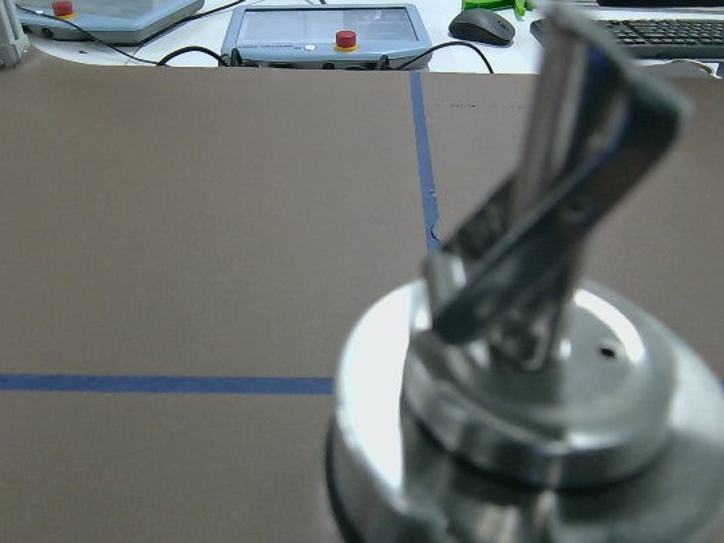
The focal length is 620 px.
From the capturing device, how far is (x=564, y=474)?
13.6 cm

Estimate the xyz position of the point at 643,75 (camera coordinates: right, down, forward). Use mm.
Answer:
(49, -34, 107)

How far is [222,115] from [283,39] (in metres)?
0.418

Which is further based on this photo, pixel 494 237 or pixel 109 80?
pixel 109 80

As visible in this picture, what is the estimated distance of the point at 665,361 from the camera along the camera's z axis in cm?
15.8

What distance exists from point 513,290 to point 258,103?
0.451 m

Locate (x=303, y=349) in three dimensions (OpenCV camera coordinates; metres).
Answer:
(-0.030, 0.040, 0.313)

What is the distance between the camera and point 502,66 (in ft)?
2.958

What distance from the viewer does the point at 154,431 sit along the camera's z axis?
0.274 meters

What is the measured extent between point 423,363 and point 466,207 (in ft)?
0.914

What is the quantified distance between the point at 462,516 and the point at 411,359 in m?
0.039

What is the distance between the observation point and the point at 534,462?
136 mm

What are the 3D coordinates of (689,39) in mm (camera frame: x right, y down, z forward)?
(514, -364, 957)

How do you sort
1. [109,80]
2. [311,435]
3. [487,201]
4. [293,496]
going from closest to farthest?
[487,201] → [293,496] → [311,435] → [109,80]

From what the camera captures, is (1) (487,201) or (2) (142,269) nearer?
(1) (487,201)

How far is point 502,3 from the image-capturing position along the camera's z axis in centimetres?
111.3

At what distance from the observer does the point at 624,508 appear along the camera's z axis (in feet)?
0.447

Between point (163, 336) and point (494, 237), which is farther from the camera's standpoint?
point (163, 336)

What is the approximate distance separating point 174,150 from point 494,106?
0.908ft

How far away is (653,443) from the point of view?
5.60 inches

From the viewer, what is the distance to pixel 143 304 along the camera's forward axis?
33.8 cm

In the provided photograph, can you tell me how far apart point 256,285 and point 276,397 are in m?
0.083

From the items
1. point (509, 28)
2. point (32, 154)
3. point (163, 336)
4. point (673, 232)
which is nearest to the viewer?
point (163, 336)
